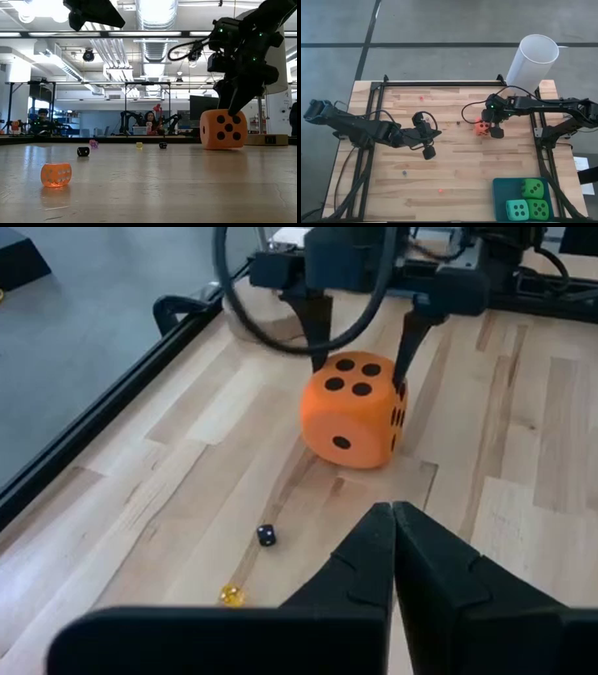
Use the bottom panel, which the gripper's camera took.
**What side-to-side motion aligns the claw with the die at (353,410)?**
left: 11 mm

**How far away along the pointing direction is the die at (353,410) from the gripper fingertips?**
about 236 mm

